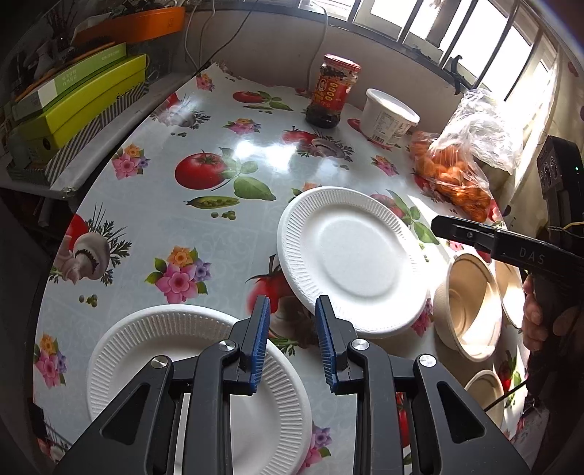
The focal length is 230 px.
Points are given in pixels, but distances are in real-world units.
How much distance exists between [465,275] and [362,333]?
17.2cm

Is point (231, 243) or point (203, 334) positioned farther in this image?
point (231, 243)

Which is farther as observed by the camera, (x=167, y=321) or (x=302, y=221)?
(x=302, y=221)

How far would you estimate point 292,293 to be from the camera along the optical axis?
19.6 cm

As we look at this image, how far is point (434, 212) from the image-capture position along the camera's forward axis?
32.0cm

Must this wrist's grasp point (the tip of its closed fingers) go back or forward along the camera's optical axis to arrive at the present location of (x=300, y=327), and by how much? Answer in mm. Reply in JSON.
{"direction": "forward", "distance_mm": 51}

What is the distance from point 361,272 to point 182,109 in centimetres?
36.8

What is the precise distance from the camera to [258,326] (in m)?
0.093

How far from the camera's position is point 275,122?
0.340 meters

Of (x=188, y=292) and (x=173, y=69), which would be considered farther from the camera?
(x=173, y=69)

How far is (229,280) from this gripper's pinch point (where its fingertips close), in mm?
79

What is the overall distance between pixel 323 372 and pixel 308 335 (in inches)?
1.39

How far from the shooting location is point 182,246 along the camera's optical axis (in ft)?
0.635

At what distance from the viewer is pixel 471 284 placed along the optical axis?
218mm

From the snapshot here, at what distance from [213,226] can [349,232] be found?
5.66 inches

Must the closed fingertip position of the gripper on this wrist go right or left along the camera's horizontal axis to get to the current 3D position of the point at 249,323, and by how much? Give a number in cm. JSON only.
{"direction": "left", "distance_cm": 1.8}

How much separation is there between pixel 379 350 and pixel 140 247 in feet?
0.694

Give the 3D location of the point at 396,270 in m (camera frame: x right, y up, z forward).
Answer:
(0.121, -0.029, 0.234)

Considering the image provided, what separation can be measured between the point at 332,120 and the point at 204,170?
0.249m

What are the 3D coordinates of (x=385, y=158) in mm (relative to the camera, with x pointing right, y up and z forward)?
(177, 161, 368)

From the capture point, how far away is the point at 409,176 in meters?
0.360

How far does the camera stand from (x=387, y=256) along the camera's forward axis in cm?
24.3

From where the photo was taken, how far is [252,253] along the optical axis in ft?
0.680

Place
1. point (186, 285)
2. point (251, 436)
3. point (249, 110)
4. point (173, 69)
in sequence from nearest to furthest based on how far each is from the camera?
1. point (251, 436)
2. point (186, 285)
3. point (249, 110)
4. point (173, 69)

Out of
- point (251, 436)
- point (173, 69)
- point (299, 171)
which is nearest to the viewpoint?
point (251, 436)

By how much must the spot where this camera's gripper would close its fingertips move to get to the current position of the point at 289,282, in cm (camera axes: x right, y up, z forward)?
(0.0, 0.5, 4.8)

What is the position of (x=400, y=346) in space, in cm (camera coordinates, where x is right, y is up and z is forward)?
(11.0, -10.2, 18.9)
